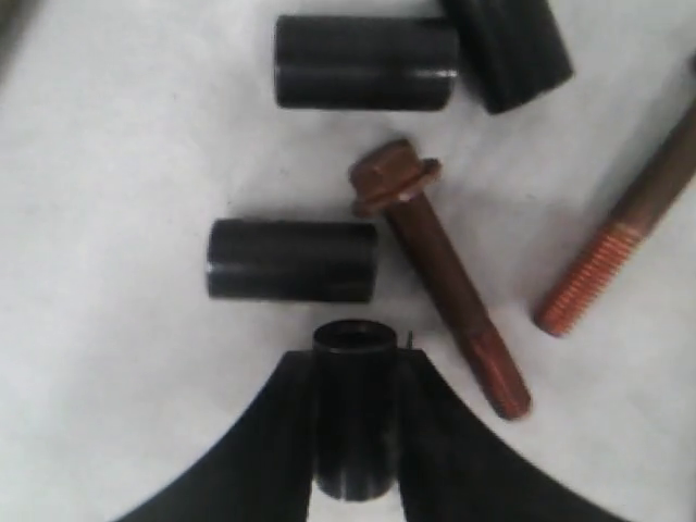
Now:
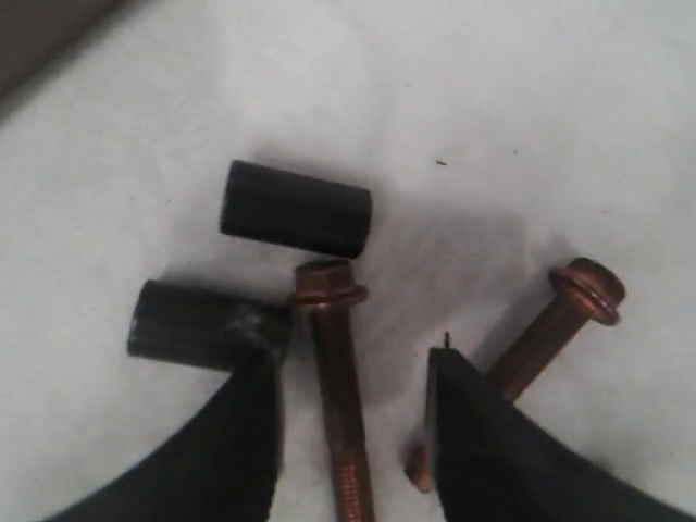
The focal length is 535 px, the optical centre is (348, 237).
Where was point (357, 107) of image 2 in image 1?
out of view
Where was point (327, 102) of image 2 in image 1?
out of view
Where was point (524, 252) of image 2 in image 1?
[656, 42]
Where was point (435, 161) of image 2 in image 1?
out of view
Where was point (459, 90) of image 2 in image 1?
out of view
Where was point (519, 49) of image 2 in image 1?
out of view
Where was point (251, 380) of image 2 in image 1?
on the gripper
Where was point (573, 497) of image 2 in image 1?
on the gripper
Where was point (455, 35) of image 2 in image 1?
out of view
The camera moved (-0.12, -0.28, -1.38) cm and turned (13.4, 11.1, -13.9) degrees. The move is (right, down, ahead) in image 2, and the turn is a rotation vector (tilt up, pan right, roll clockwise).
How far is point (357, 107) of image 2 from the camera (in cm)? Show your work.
Same point in image 1: out of view, so can't triangulate
Depth ~ 13.1 cm
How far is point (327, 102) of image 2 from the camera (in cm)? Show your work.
Same point in image 1: out of view, so can't triangulate
Depth ~ 13.0 cm
